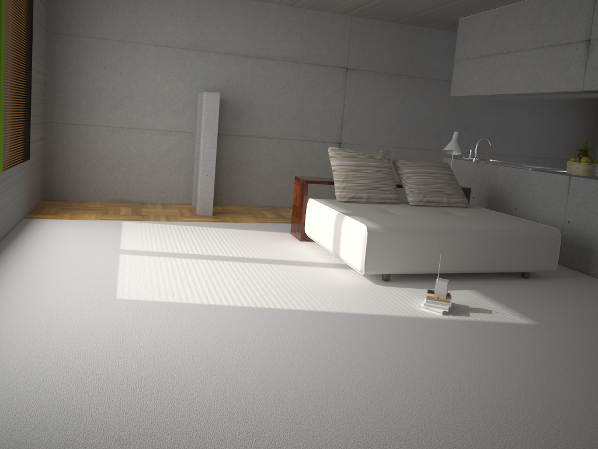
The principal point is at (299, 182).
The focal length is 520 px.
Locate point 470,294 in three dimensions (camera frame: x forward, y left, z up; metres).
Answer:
(4.47, -1.49, -0.97)

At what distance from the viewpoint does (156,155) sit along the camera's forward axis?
25.2ft

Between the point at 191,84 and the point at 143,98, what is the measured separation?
0.73m

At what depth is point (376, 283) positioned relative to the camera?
4.57 meters

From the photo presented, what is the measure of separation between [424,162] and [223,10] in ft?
12.5

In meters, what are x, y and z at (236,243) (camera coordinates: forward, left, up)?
(5.64, 0.68, -0.66)

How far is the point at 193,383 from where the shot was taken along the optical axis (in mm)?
2604

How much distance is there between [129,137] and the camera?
7.53 m

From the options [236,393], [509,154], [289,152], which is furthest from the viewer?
[509,154]

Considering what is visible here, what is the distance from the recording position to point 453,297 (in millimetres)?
4364

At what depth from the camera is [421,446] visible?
7.33 feet

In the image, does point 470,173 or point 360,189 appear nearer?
point 360,189

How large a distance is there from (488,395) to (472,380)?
162 millimetres

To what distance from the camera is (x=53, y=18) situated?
277 inches

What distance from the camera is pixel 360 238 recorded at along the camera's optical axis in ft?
14.8

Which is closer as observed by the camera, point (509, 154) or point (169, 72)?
point (169, 72)

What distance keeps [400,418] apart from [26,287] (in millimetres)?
2826

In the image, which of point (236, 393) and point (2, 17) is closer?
point (236, 393)

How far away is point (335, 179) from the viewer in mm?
5844

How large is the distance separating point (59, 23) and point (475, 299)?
6329 millimetres

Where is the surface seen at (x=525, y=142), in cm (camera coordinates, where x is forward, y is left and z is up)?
(971, -427, 77)

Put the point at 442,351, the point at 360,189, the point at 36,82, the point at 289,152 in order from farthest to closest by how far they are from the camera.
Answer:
the point at 289,152 > the point at 36,82 > the point at 360,189 > the point at 442,351

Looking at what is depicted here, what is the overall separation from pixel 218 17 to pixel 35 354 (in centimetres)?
598
